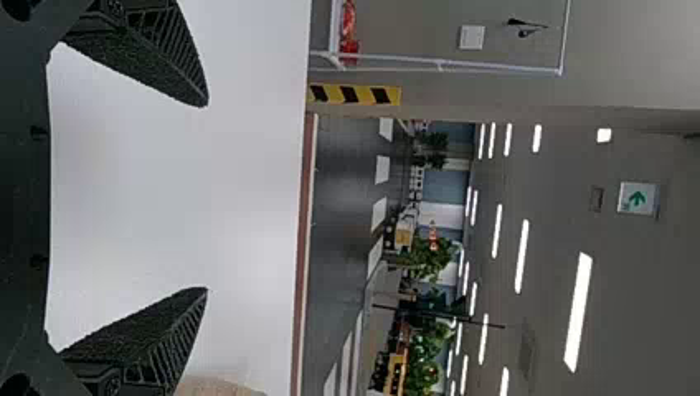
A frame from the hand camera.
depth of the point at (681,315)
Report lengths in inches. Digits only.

91.0

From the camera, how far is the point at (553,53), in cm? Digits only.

186.0

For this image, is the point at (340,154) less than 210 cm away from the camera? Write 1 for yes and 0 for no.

0

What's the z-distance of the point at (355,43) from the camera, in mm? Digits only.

1939

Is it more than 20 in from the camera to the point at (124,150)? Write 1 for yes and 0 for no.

0

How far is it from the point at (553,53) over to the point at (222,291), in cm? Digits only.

208.0

